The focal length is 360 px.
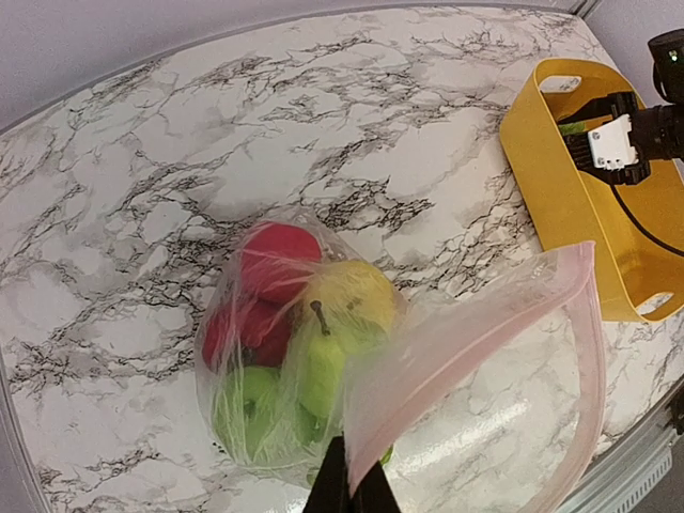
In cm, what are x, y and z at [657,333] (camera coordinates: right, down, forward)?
(46.5, 10.5, 39.8)

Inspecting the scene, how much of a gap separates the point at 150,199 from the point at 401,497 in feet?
1.353

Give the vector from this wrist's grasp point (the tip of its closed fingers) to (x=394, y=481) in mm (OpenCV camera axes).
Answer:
(46, 167, 225)

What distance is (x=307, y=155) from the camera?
38.1 cm

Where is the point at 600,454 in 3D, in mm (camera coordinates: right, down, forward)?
(329, 250, 348)

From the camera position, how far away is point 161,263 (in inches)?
13.26

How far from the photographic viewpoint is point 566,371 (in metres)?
0.366

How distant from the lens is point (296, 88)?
1.310 ft

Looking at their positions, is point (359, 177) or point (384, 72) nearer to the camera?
point (359, 177)

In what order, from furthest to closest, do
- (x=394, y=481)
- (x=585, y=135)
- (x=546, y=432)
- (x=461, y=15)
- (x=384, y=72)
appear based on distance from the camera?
(x=461, y=15)
(x=384, y=72)
(x=546, y=432)
(x=394, y=481)
(x=585, y=135)

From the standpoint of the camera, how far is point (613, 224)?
1.364 ft

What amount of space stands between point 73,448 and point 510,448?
0.485m

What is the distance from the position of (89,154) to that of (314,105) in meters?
0.287

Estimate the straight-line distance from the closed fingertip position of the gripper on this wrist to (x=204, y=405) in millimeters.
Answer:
264

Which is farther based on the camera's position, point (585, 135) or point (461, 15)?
point (461, 15)

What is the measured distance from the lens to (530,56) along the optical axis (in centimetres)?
47.3

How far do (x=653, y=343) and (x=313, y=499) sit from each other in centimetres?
56.9

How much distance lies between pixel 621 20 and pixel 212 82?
0.795 metres

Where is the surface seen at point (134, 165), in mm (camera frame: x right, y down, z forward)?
(-247, -113, 354)

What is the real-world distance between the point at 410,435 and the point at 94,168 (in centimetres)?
46.5

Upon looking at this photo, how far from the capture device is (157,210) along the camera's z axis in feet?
1.140

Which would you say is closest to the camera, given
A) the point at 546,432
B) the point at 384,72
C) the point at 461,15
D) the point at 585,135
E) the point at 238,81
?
the point at 585,135

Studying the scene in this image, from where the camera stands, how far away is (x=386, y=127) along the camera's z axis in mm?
401

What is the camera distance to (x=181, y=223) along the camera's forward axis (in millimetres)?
348

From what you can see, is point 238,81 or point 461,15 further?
point 461,15

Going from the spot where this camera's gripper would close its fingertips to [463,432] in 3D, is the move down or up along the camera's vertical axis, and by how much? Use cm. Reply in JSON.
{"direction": "down", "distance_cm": 12.3}

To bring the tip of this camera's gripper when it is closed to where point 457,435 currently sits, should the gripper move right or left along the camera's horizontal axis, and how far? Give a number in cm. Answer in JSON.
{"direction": "right", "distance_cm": 11.3}
